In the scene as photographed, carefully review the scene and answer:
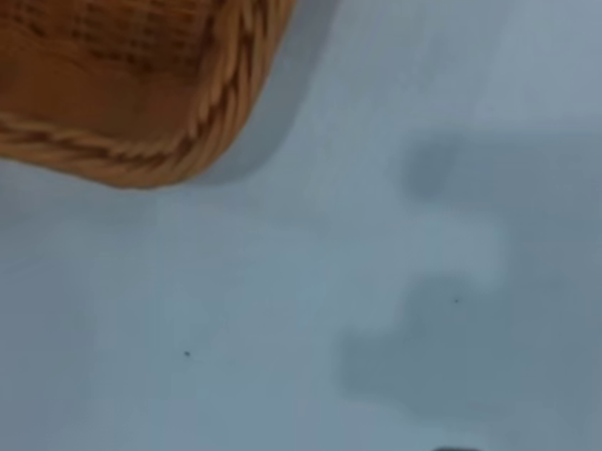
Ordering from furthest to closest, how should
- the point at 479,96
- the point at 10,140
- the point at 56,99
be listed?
1. the point at 479,96
2. the point at 56,99
3. the point at 10,140

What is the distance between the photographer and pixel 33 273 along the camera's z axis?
37.4cm

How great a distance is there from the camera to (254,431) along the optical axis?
0.370 m

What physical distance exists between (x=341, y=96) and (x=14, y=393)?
0.177 meters

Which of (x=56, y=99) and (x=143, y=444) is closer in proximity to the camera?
(x=56, y=99)

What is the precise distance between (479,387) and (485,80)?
11.7 cm

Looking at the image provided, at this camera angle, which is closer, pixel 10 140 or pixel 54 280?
pixel 10 140

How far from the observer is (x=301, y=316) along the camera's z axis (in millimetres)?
366

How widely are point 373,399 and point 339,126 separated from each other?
0.352ft

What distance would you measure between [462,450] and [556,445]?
0.036m

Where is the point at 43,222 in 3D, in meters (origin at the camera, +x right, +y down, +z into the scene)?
(-0.102, -0.001, 0.373)

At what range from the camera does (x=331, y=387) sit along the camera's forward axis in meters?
0.366

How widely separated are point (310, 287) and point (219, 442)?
73 millimetres

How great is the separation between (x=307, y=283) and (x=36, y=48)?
0.135 metres

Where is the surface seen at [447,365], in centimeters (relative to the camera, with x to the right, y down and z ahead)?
(5.7, 5.5, 36.3)

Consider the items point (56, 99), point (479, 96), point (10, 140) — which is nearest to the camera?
point (10, 140)

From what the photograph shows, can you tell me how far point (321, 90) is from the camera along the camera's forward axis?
1.189ft

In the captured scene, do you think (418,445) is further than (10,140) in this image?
Yes

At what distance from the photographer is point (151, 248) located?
1.214ft

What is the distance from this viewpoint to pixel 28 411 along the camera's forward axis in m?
0.376

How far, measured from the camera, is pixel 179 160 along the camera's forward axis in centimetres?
27.4

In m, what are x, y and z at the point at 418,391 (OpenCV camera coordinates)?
(0.046, 0.065, 0.364)

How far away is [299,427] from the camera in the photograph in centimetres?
36.8
